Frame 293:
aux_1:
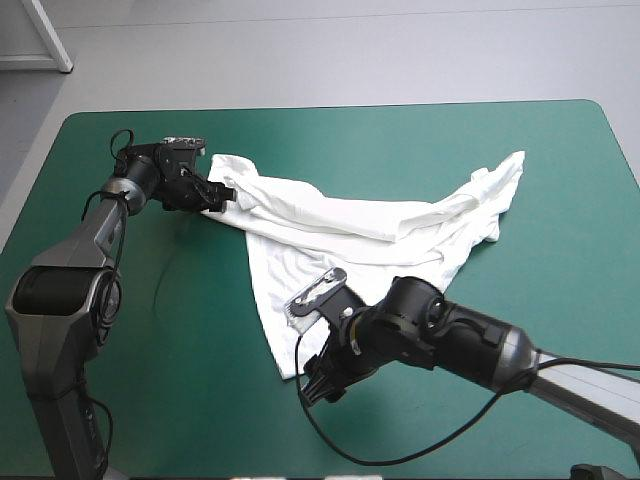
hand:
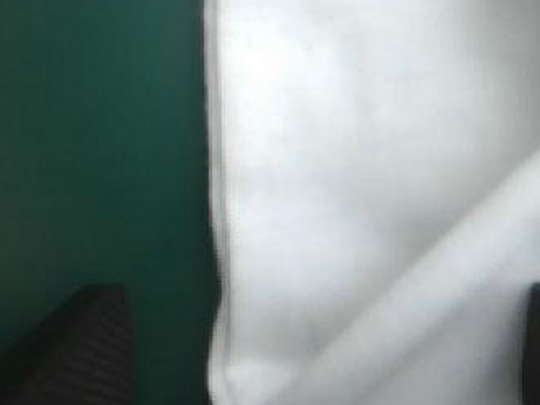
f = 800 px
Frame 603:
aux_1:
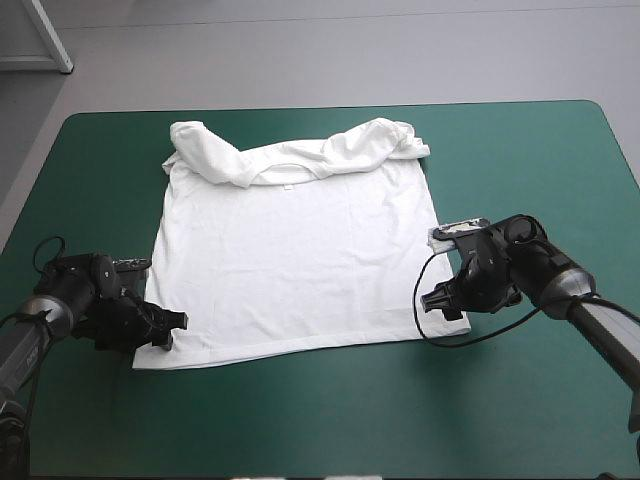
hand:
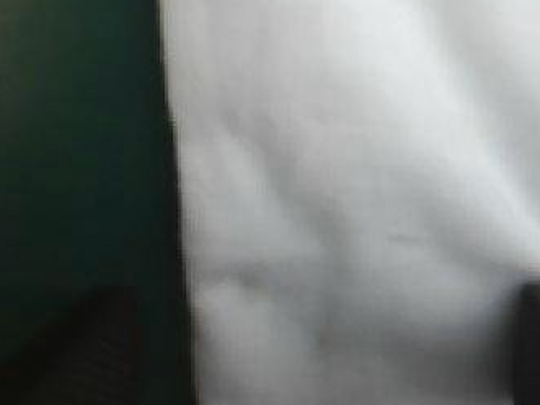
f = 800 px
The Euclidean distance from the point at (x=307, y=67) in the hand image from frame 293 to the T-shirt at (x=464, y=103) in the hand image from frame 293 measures 1 inch.
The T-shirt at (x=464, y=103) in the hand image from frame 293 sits 5 inches from the camera.
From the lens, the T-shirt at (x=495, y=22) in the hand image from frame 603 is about 4 inches away.
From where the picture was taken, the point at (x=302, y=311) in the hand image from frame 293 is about 5 inches away.
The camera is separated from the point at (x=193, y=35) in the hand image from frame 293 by 5 inches.
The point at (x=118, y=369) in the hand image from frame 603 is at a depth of 4 inches.
